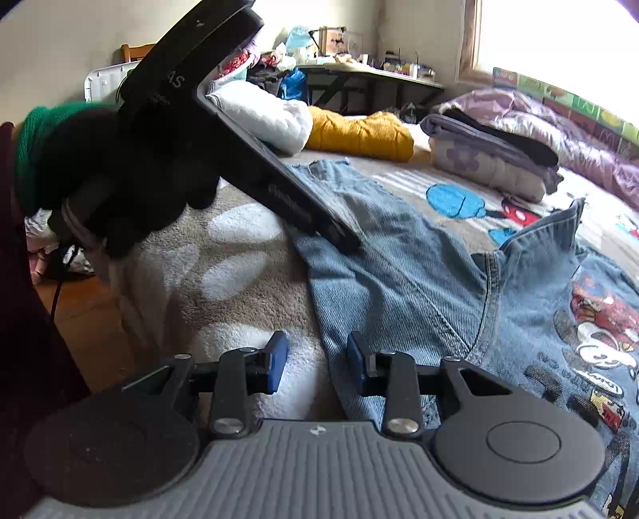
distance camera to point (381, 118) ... 526 mm.
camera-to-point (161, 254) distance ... 227 mm.
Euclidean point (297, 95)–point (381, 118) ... 900 mm.
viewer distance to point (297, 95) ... 1228 mm.
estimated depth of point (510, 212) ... 341 mm.
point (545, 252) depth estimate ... 212 mm.
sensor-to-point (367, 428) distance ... 61 mm.
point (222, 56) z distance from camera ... 117 mm.
